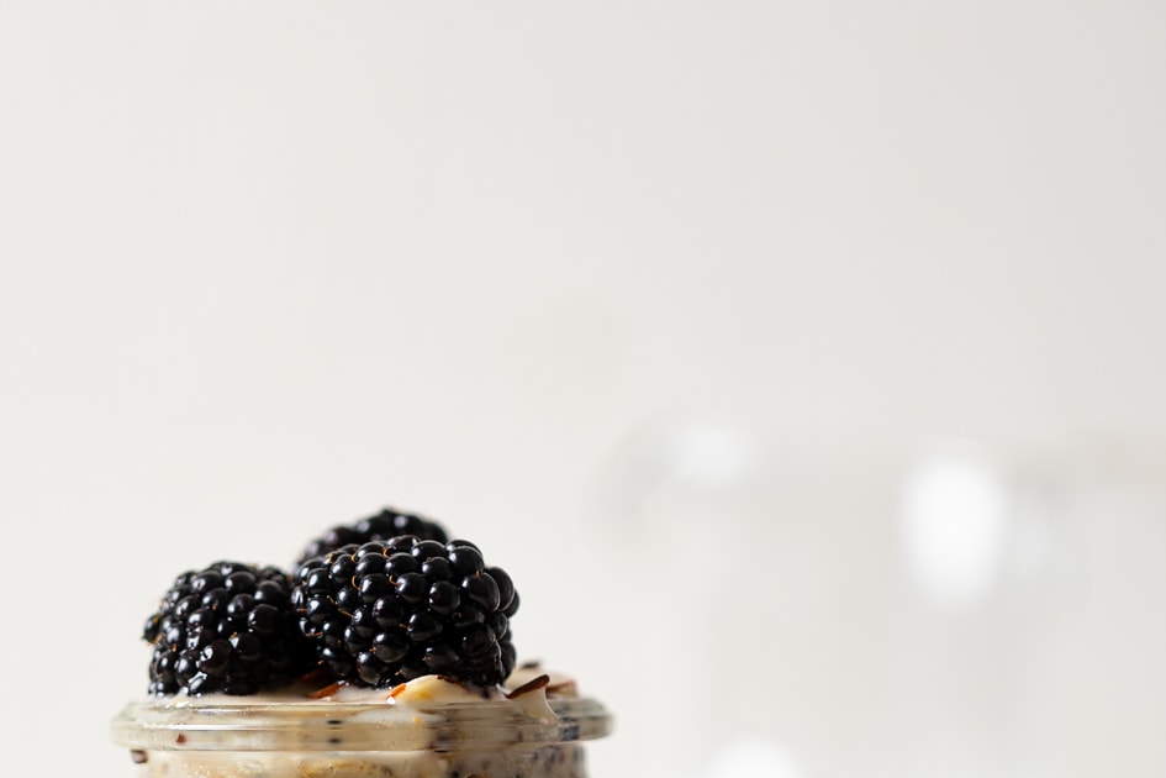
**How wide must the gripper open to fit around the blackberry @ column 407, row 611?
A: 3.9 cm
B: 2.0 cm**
B

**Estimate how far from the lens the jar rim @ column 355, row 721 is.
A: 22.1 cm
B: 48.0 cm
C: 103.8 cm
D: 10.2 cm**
B

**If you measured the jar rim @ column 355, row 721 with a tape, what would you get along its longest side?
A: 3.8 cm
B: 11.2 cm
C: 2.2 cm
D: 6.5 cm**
D

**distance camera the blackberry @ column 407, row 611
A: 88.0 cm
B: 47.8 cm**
B

